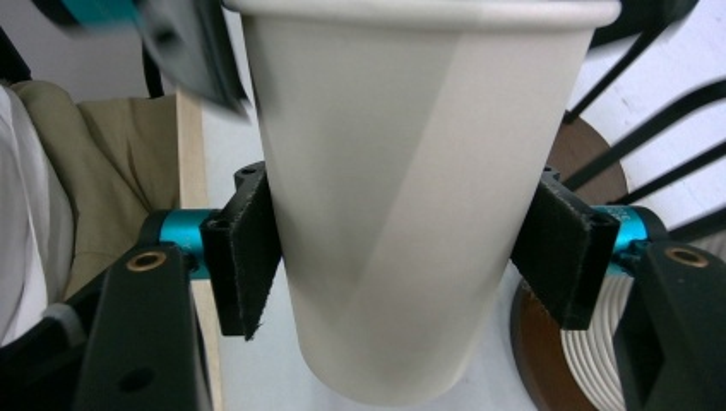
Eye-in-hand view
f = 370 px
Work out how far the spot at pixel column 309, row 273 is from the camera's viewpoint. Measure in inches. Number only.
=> 3.3
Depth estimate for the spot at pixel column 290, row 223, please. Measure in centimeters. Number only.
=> 8.2
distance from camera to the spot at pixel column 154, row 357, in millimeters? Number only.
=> 48
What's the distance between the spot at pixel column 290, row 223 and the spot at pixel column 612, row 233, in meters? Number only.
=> 0.064
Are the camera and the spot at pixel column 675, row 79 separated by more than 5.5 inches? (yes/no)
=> yes
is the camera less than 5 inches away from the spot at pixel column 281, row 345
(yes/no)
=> no
